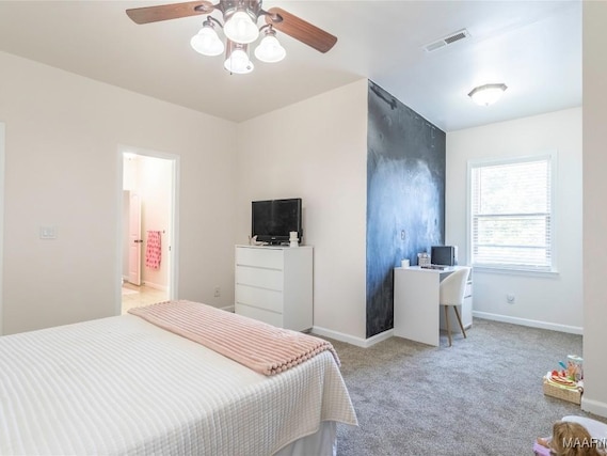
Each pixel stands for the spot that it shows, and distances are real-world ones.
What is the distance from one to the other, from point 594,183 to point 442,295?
5.56ft

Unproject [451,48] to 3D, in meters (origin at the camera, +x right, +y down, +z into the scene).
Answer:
(1.21, -1.48, 2.64)

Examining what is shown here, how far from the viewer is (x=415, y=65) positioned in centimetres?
292

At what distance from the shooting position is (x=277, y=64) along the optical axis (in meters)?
2.86

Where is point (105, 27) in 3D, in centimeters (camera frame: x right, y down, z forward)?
(-149, -151, 229)

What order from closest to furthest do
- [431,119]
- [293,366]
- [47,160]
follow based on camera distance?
[293,366] < [47,160] < [431,119]

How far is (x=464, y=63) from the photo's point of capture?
9.45 feet

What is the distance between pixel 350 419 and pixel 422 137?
146 inches

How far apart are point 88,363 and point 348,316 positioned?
8.14ft

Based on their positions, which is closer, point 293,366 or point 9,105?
point 293,366

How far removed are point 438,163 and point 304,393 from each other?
4140mm

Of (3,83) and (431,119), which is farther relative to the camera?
(431,119)

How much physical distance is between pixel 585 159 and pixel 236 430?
256 centimetres

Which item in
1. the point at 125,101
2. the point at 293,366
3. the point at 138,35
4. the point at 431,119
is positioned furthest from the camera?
the point at 431,119

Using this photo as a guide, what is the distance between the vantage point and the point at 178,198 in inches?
151

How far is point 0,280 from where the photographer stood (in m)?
2.56

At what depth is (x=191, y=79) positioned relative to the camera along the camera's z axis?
3.13 metres

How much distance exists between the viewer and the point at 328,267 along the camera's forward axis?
3510 mm

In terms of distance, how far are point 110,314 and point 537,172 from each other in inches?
208

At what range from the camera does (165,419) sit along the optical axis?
0.93 metres

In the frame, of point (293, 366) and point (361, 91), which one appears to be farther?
point (361, 91)

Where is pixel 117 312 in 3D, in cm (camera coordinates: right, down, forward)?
(-198, 89, 325)

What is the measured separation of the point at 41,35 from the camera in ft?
7.82
